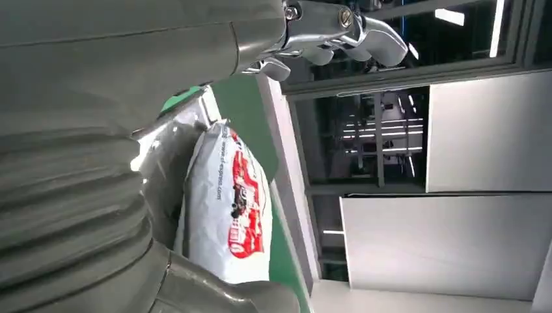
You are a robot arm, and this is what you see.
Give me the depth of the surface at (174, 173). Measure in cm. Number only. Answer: 37.7
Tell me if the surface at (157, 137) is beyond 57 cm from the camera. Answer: No
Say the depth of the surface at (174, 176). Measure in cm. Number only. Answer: 37.7
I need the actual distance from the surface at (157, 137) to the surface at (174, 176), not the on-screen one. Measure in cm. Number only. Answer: 5.9
